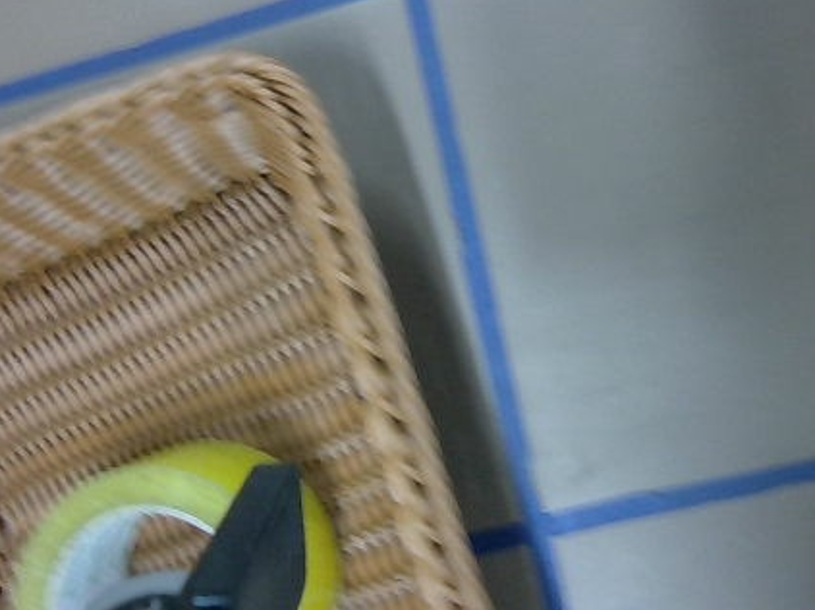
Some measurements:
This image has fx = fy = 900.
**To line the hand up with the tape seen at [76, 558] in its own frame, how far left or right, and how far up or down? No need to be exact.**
left by 18 centimeters, down by 11 centimeters

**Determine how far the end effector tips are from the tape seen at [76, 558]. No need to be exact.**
approx. 26 centimeters

